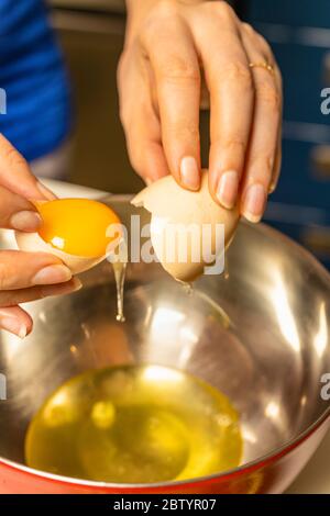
depth of the yellow yolk at [78, 226]:
18 inches
Euclidean the cracked eggshell at [185, 215]–the yellow yolk at [78, 226]:
2 inches
